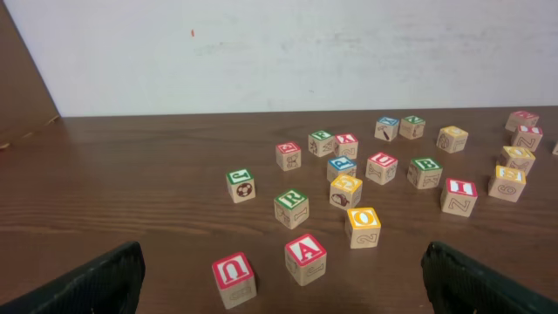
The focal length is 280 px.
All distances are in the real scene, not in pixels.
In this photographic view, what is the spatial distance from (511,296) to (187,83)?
24.80 inches

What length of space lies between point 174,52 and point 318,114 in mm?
323

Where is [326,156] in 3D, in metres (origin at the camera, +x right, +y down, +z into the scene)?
(0.073, -0.001, 0.456)

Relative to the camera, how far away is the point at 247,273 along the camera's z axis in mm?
246

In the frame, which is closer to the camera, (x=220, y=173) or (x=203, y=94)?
(x=220, y=173)

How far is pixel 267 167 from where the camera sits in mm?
437

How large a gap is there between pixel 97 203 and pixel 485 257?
18.42 inches

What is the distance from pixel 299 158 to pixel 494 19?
1.475 ft

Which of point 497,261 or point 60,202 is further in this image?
point 60,202

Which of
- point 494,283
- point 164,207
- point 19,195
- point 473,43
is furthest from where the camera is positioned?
point 473,43

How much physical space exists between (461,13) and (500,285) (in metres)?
0.60

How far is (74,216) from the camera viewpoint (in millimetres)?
361

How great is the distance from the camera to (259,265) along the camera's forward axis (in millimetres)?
287

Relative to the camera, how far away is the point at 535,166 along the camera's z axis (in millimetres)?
410

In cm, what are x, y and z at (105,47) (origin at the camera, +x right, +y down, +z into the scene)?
(-36.4, -22.7, 58.0)

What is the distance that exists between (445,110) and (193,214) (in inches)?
21.26

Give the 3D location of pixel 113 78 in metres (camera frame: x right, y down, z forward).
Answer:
(-0.365, -0.173, 0.612)

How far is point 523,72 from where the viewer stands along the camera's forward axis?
1.829 ft

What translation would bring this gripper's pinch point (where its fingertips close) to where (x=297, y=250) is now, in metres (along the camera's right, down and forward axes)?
(0.016, 0.054, 0.169)

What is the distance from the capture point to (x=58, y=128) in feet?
1.98

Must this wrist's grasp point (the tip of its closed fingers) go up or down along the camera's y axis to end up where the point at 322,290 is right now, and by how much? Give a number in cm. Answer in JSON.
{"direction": "down", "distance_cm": 9.0}

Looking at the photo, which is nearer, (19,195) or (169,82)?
(19,195)

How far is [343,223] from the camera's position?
0.33 metres

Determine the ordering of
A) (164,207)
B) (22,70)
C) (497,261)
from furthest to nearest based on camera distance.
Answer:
(22,70) → (164,207) → (497,261)

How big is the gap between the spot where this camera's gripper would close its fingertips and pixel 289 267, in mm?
195

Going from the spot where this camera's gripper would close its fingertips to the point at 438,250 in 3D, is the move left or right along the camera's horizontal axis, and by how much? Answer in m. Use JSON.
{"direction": "right", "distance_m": 0.049}

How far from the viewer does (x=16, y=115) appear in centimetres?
56.6
